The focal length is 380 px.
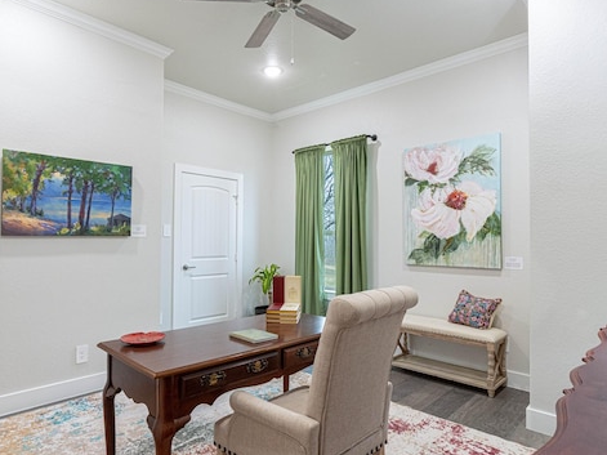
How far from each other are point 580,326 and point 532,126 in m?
1.35

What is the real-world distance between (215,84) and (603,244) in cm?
390

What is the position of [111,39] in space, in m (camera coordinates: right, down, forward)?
(-1.64, -1.60, 3.25)

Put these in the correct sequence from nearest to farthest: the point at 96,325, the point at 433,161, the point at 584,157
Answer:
the point at 584,157 → the point at 96,325 → the point at 433,161

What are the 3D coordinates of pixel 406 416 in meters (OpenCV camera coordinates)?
(0.75, 1.38, 2.79)

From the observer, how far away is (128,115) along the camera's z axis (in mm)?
3360

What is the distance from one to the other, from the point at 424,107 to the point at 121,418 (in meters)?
3.88

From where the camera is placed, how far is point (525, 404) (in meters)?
3.03

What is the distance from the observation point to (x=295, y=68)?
405 cm

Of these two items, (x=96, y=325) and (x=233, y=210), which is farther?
(x=233, y=210)

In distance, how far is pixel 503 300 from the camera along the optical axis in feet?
11.4

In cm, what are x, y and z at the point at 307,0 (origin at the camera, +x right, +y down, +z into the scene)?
(2, -171, 296)

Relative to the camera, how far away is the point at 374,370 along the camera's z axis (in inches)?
62.0

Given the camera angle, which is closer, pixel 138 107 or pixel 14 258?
pixel 14 258

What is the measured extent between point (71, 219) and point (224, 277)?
2262 millimetres

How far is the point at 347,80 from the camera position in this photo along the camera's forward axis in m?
4.33

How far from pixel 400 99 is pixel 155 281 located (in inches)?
124

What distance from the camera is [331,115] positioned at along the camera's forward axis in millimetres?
4875

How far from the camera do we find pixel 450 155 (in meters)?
3.81

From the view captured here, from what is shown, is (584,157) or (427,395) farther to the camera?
(427,395)

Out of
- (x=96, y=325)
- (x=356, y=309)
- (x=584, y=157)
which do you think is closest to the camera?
(x=356, y=309)

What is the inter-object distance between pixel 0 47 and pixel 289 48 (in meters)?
2.24

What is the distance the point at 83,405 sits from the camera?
2817mm
